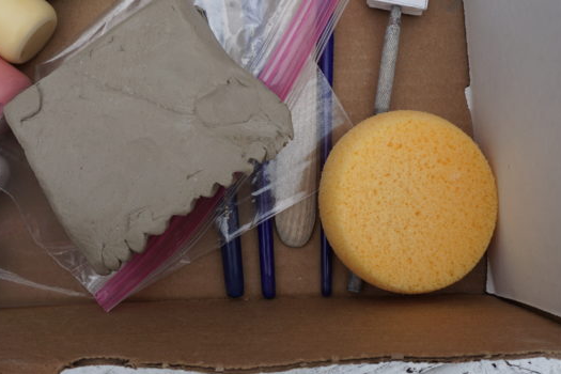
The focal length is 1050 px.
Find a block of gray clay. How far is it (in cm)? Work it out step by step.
Position in the image: (142, 128)
Opposite edges: (46, 196), (234, 63)
Size in the image = √((234 - 46)² + (196 - 63)²) = 230 px
Actual size ≈ 8.4 cm
Distance from the camera = focal length · actual size / size in the image = 1050 · 8.4 / 230 = 38.3 cm
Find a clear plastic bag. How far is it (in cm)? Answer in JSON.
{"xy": [258, 34], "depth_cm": 44.5}
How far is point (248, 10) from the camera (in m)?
0.45
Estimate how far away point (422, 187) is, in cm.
39.8
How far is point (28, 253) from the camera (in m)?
0.43
